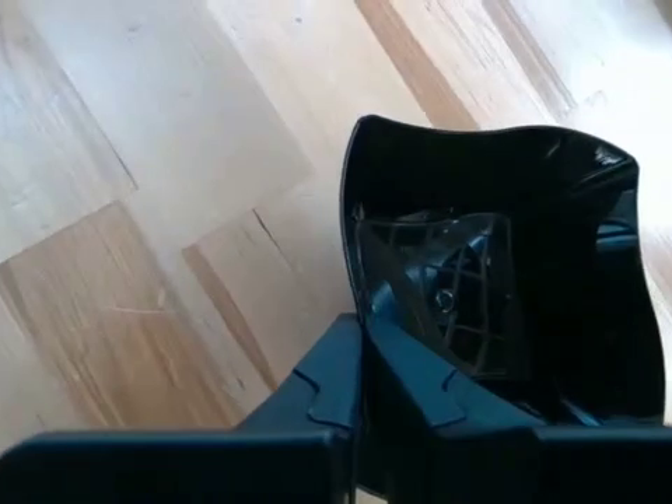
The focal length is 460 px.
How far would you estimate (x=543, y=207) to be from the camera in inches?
5.38

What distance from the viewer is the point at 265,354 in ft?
0.43

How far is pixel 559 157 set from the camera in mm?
132

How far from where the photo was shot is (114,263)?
124 millimetres

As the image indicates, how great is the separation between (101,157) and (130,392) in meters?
0.07

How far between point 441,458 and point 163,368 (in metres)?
0.09

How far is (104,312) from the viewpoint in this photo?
0.12 metres

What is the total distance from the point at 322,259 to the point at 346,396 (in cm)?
7.8

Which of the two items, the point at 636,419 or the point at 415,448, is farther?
the point at 636,419

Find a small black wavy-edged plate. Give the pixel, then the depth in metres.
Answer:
(496, 266), 0.138 metres

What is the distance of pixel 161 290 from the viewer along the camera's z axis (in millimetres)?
127

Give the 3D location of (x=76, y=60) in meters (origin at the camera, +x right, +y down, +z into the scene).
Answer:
(-0.076, -0.056, 0.128)

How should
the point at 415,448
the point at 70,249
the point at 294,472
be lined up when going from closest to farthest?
the point at 294,472
the point at 415,448
the point at 70,249

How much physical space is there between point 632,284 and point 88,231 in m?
0.15

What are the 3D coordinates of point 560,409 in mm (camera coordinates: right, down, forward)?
(65, 46, 132)

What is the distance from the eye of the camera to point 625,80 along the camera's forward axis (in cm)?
18.3

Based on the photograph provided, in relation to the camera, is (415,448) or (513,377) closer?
(415,448)

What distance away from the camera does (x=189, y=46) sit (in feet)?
0.45
